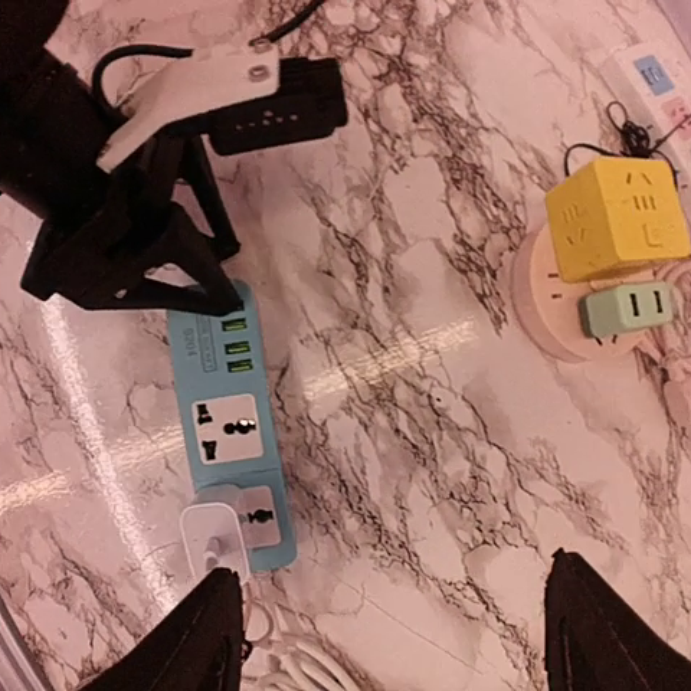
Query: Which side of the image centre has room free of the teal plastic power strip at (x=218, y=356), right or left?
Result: right
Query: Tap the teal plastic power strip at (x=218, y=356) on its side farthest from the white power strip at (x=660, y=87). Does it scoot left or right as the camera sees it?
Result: right
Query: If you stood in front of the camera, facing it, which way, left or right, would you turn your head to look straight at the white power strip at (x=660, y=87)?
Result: left
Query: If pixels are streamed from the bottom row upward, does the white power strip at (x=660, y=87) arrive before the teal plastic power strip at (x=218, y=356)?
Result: no
